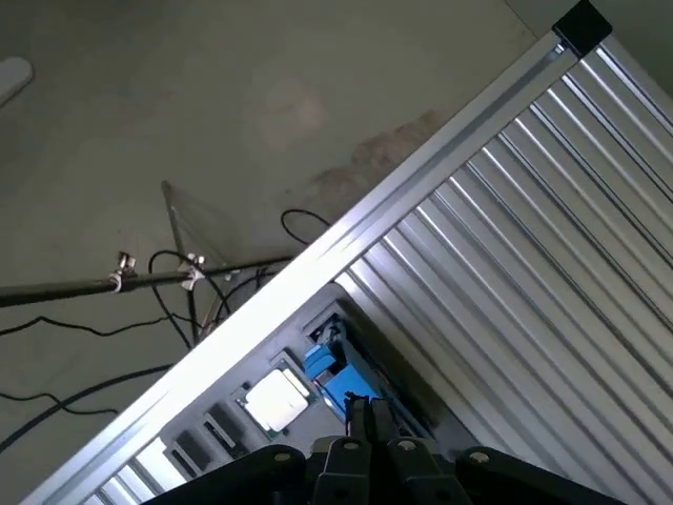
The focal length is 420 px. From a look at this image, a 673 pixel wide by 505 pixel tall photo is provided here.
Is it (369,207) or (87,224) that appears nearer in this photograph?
(369,207)

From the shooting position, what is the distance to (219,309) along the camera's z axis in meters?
1.101

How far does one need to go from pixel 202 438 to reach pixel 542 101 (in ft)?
1.400

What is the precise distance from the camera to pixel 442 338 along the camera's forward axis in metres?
0.368

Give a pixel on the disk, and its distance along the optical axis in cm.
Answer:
[331,368], 21.3 cm

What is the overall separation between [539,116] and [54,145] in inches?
54.08

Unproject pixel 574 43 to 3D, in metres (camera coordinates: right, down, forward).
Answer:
(0.215, -0.192, 0.368)

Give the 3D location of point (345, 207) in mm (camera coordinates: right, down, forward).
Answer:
(29, -148, 1235)

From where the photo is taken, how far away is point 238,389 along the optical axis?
353mm

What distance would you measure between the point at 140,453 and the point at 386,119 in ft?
3.620

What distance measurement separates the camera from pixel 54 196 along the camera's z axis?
1.240m

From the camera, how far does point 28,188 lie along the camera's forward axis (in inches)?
48.90

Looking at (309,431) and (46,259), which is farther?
(46,259)

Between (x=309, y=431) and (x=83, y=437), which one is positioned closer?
(x=309, y=431)

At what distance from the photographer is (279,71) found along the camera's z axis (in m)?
1.249

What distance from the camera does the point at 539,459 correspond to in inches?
14.43

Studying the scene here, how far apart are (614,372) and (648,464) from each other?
8.6cm

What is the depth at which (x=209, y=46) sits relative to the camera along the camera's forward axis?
1251mm
